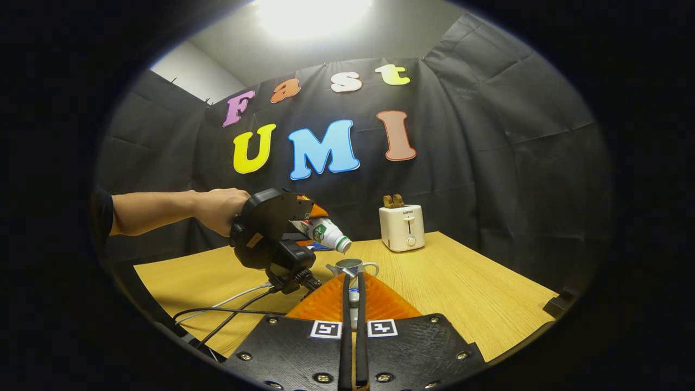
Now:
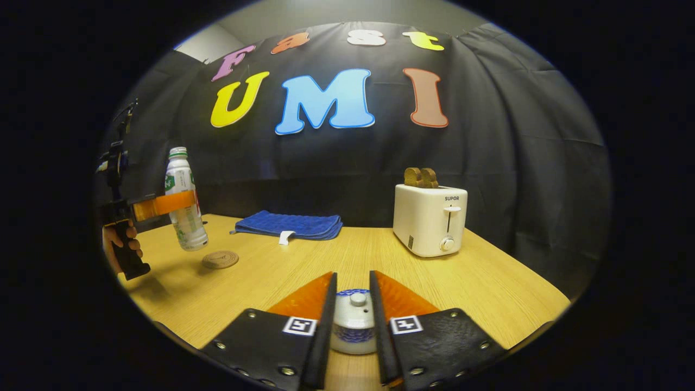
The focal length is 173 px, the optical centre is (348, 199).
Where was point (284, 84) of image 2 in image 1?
[290, 137]
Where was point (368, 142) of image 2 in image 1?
[357, 179]
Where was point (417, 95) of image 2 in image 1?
[389, 136]
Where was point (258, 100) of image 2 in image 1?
[271, 151]
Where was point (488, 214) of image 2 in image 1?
[455, 218]
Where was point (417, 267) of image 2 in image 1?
[393, 258]
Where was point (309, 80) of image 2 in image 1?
[308, 133]
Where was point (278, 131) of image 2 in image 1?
[292, 177]
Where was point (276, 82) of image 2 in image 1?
[282, 134]
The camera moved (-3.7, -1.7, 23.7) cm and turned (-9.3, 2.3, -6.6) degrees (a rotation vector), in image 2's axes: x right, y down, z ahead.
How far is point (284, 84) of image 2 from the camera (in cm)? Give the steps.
Same point in image 1: (290, 137)
Lens distortion: too large to triangulate
Estimated depth ≈ 52.3 cm
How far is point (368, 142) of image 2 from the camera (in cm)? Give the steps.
Same point in image 1: (357, 179)
Lens distortion: too large to triangulate
Estimated depth ≈ 53.1 cm
